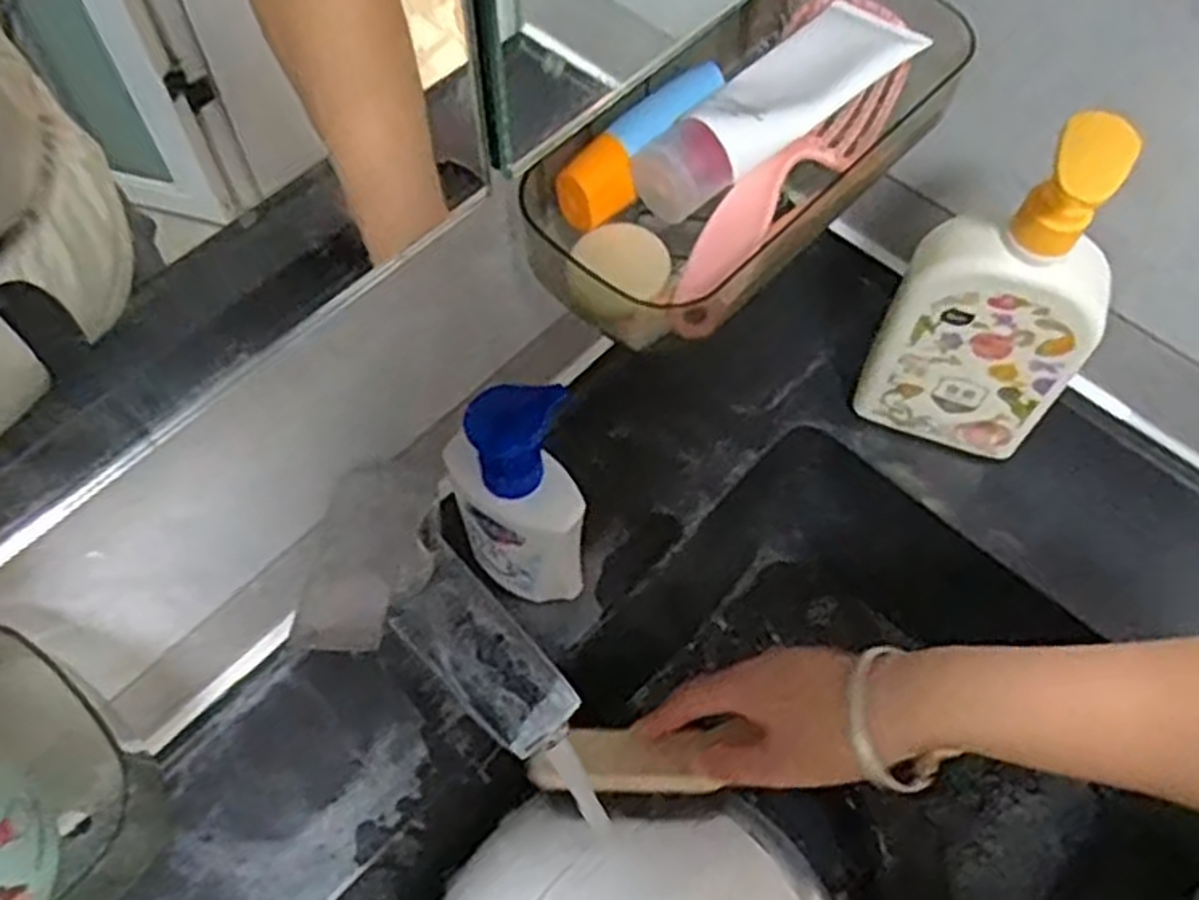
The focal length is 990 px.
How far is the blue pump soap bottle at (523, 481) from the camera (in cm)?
48.9
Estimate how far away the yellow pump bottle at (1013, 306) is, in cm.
53.4
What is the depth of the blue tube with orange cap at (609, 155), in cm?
46.6
